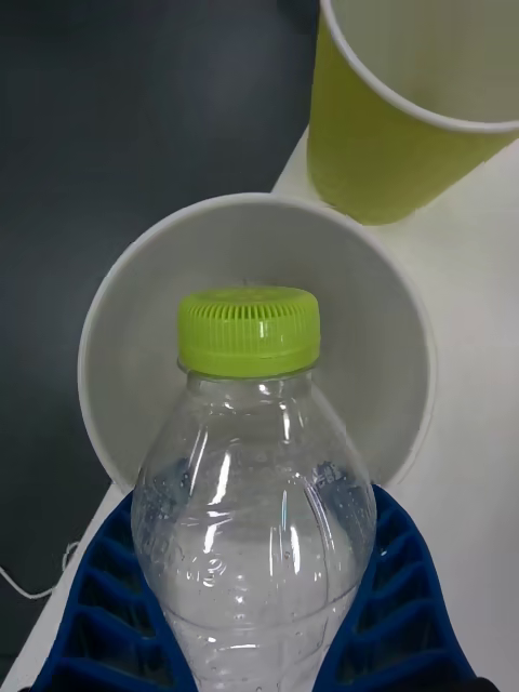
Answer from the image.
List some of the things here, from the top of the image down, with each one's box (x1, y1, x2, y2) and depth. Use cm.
- yellow-green paper cup: [308, 0, 519, 224]; 47.9 cm
- white paper cup: [78, 194, 436, 490]; 31.2 cm

